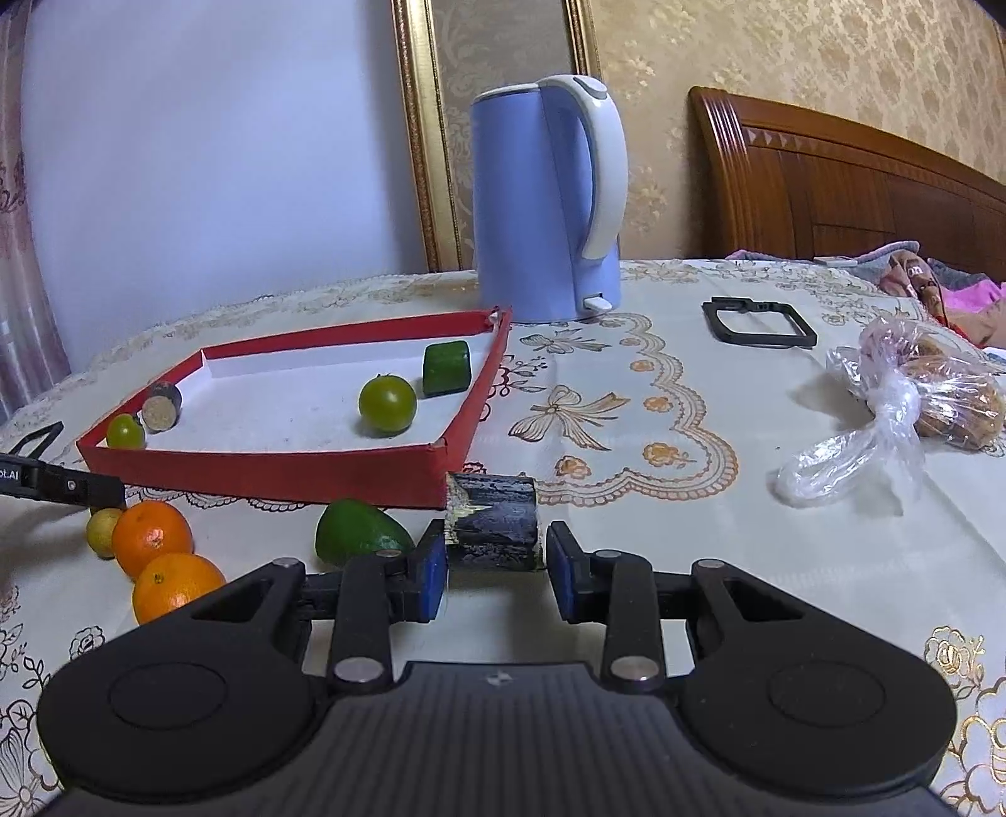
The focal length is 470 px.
**How far should the jaws open to grab the green round fruit @ <385, 398>, in mm?**
35 mm

**What distance is the green round fruit @ <385, 398> from the camera at, in mm?**
265 mm

**For this image, determine the depth of the blue kettle. Answer in mm.**
371 mm

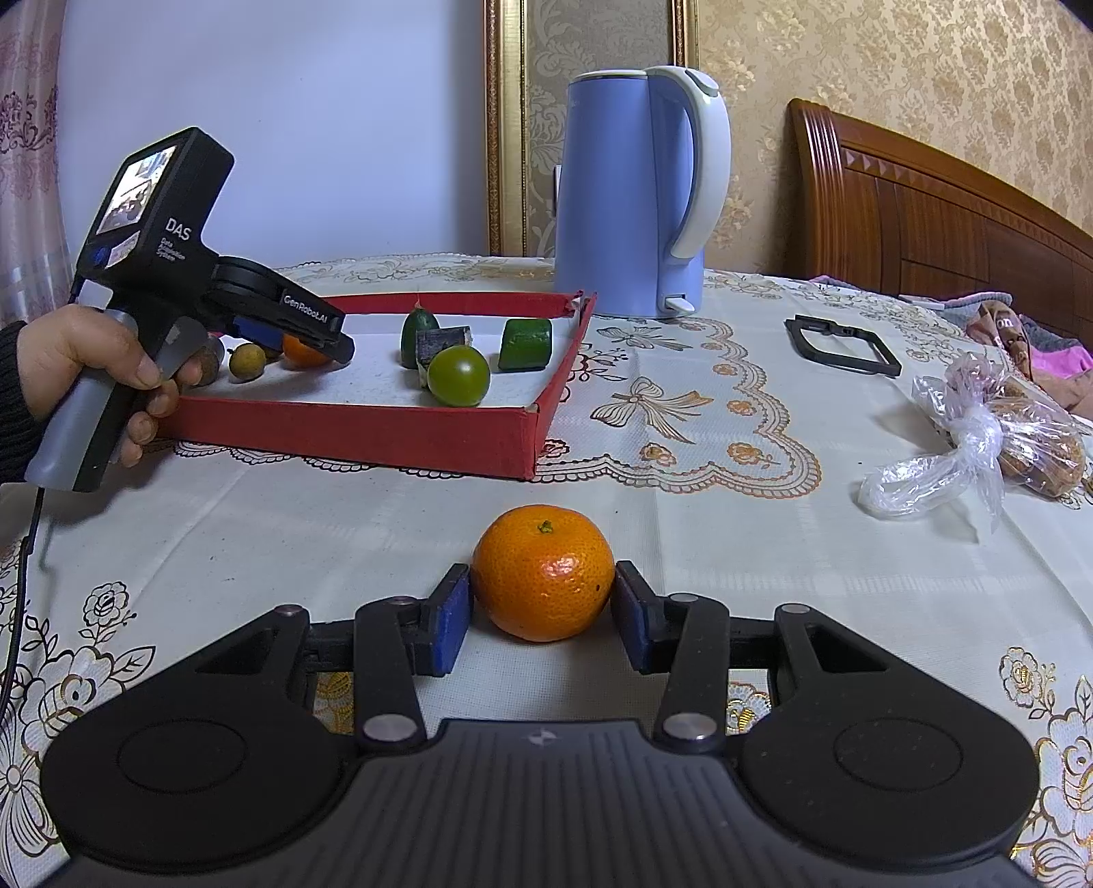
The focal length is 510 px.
**How far should the jaws open to grab the orange @ <540, 565>, in mm?**
37 mm

**What distance is the wooden headboard from the camera at, in mm?**
846 mm

**For this image, determine the depth of the orange @ <540, 565>. Answer in mm.**
125 mm

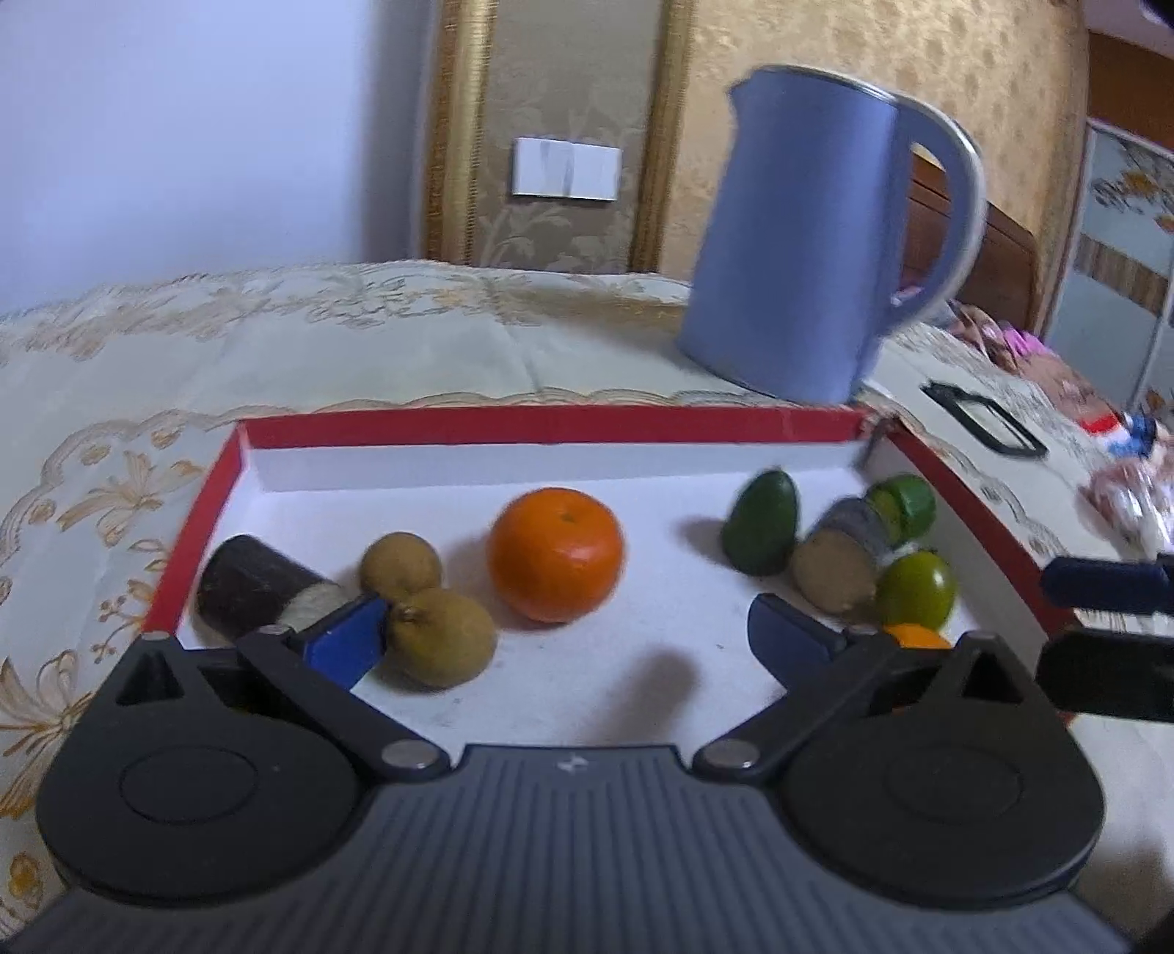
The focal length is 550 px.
**What distance is the dark green pointed fruit @ <760, 528> from the camera at, in mm?**
194 mm

**For this image, determine the depth of the blue kettle. Answer in mm.**
324 mm

